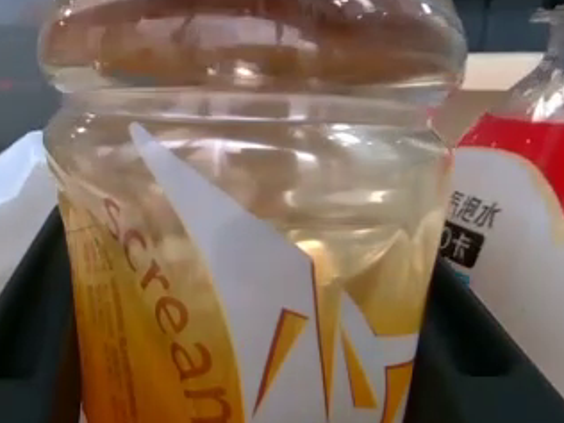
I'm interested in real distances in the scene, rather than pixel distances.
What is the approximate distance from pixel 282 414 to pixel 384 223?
0.029 meters

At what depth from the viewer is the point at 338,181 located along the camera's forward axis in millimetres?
78

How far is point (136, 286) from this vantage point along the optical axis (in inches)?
3.06

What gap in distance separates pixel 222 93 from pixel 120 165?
0.016 metres

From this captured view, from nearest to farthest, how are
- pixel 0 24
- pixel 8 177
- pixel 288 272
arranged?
pixel 288 272 → pixel 8 177 → pixel 0 24

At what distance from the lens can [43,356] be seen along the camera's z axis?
80mm

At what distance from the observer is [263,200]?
7.5cm

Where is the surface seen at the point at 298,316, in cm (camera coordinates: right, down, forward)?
(0.2, 1.4, 7.8)

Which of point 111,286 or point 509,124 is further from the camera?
point 509,124

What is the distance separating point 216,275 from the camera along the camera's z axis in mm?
74

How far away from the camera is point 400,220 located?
0.269ft

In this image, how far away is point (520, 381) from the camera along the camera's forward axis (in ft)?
0.286

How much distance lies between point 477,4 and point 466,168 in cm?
186.5

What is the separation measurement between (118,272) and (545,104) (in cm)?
8.8

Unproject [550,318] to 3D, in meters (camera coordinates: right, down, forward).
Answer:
(0.046, 0.019, 0.111)

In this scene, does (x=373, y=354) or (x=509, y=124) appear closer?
(x=373, y=354)

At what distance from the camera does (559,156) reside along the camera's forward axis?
11.3cm

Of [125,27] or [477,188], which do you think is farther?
[477,188]

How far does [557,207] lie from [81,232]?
0.080 metres

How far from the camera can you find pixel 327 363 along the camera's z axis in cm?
8.1

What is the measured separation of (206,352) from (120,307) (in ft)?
0.045

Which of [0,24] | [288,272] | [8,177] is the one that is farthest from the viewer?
[0,24]

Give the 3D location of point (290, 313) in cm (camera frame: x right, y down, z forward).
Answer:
(0.1, 1.3, 7.7)
